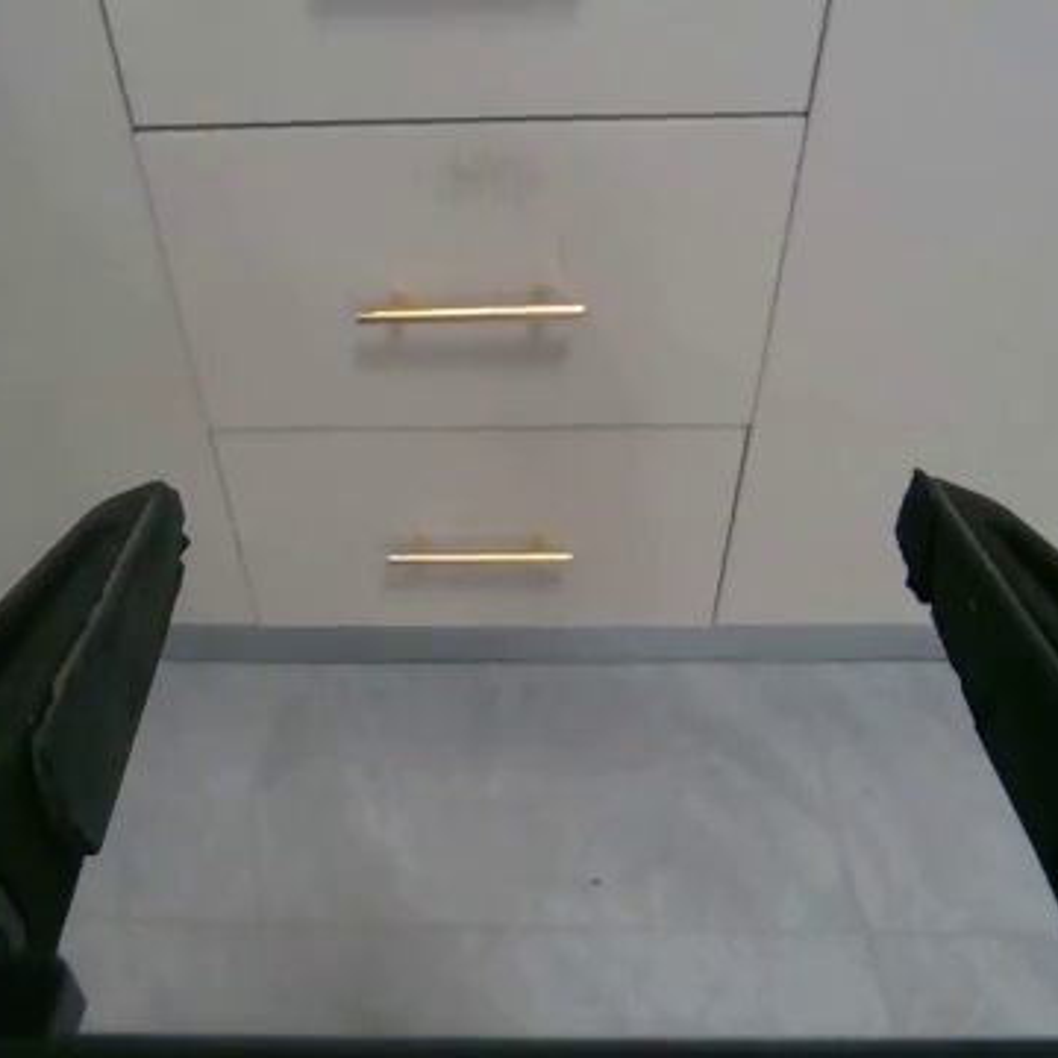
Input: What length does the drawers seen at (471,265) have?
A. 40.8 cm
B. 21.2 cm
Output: A
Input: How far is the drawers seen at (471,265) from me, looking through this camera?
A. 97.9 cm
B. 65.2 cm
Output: B
